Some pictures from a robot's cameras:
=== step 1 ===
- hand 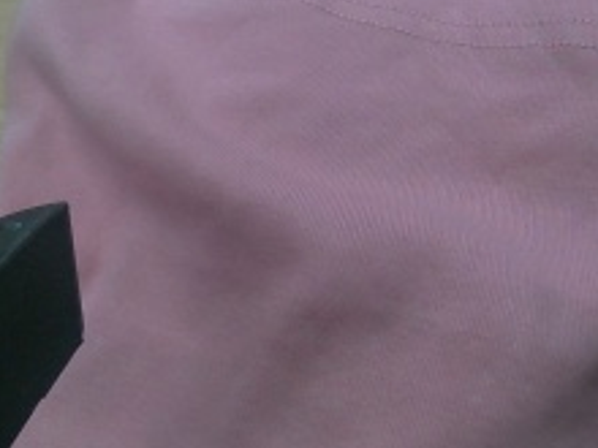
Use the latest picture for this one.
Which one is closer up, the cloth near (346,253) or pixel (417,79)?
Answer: the cloth near (346,253)
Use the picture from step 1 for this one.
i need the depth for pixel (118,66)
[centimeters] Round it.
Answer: 14 cm
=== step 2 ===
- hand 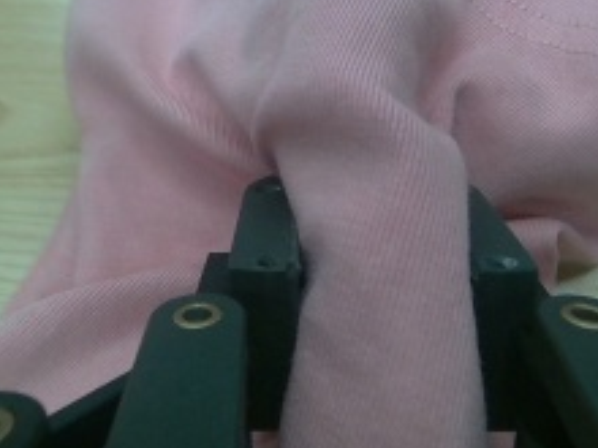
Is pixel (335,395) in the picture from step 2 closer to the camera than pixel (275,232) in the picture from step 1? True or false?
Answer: true
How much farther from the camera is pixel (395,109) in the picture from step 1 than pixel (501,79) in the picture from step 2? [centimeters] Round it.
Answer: 4 cm
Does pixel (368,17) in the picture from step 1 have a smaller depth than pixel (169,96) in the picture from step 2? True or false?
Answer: false
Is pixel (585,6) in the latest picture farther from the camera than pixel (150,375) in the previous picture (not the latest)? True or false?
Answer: false
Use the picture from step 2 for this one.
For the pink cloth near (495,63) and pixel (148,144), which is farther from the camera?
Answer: pixel (148,144)
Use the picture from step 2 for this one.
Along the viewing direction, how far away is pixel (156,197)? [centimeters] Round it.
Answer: 12 cm
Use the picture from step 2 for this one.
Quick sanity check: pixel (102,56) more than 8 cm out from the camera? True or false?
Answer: true
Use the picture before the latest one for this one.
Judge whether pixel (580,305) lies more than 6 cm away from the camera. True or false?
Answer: true
